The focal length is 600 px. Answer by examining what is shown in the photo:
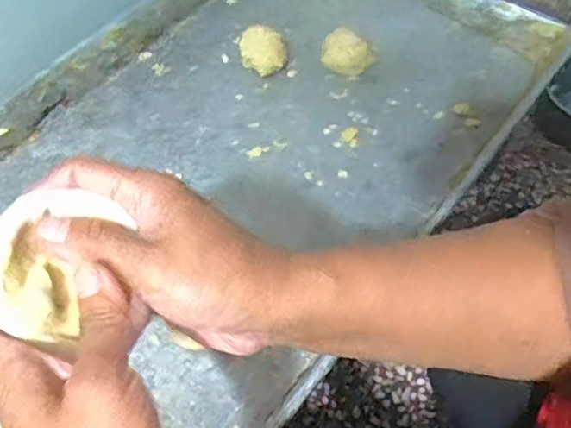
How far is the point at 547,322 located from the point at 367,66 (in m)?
0.395

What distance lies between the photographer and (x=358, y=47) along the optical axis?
1.999ft

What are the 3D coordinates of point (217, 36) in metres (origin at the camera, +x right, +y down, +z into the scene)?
(-0.076, -0.200, 0.675)

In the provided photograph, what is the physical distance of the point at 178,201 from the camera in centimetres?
27.4

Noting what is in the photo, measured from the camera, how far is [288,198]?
55.2 centimetres

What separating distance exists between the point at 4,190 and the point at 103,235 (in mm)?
352

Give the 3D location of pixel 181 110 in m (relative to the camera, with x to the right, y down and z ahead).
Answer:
(-0.108, -0.108, 0.624)

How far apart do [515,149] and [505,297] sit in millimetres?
715

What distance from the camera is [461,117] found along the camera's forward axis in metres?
0.593

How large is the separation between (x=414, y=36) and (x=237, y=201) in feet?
0.907

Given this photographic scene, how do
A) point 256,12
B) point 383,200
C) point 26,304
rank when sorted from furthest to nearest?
point 256,12, point 383,200, point 26,304

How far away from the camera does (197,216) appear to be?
0.896 feet

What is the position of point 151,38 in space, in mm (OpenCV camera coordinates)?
(-149, -195, 663)

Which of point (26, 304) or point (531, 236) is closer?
point (26, 304)

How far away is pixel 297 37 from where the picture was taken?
0.677 m

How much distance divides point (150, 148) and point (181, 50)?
13.6 centimetres

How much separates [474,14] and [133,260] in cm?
52.7

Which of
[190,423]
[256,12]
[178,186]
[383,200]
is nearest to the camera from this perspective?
[178,186]

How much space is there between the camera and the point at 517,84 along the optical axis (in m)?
0.619

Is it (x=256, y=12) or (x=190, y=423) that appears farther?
(x=256, y=12)

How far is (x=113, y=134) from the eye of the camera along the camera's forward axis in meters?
0.602

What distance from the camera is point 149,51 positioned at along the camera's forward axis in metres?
0.659

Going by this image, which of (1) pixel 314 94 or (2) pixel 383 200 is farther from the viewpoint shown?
(1) pixel 314 94
